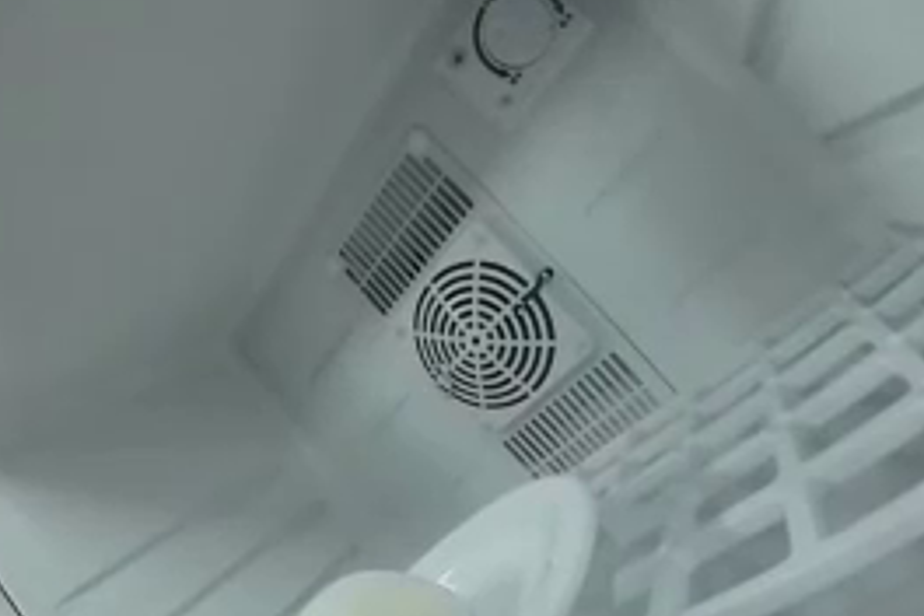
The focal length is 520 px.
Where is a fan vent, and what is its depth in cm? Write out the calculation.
Location: (474, 323)
Opposite edges: (471, 261), (499, 409)
Span in pixels = √((499 - 471)² + (409 - 261)²) = 151 px
True span ≈ 7.9 cm
Distance from the camera = focal length · true span / span in pixels = 520 · 7.9 / 151 = 27.2 cm
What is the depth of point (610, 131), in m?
0.221
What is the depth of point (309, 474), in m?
0.352
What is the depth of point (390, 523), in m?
0.353
